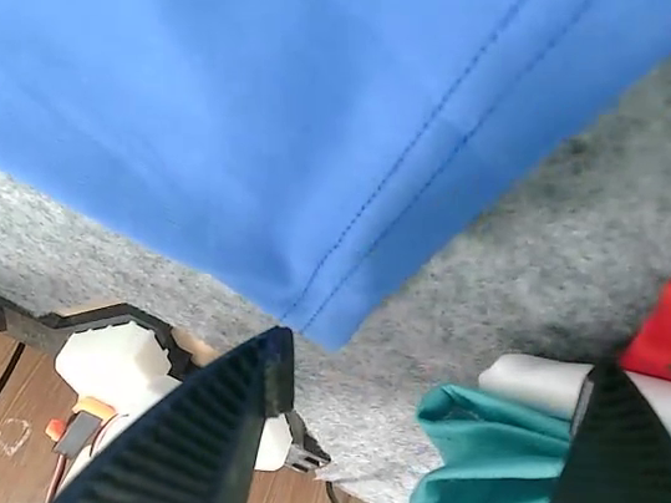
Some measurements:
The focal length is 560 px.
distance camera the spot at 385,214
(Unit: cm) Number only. 12.8
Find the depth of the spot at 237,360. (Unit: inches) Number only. 4.4
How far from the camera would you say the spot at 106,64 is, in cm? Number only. 12.3
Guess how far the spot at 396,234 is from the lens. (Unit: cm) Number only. 13.2
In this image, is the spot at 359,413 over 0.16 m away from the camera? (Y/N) Y
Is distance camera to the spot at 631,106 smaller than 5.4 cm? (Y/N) N
